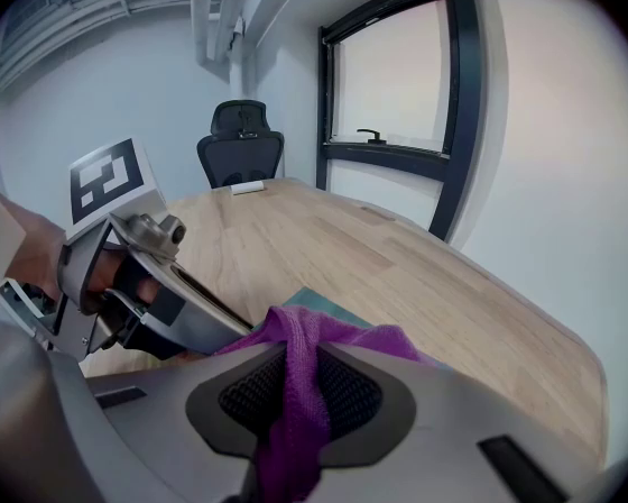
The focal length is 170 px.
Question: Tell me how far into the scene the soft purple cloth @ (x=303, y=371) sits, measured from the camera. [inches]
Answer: It's about 3.5 in away.

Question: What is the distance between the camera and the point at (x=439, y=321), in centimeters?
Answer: Somewhere near 16.6 cm.

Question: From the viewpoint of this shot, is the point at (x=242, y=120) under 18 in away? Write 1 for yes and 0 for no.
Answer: 0

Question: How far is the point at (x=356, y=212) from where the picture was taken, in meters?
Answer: 0.450 m from the camera.

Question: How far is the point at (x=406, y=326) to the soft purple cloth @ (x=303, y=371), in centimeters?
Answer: That's roughly 13.2 cm.

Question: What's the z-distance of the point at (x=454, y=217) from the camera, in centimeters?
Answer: Maybe 50.4 cm.

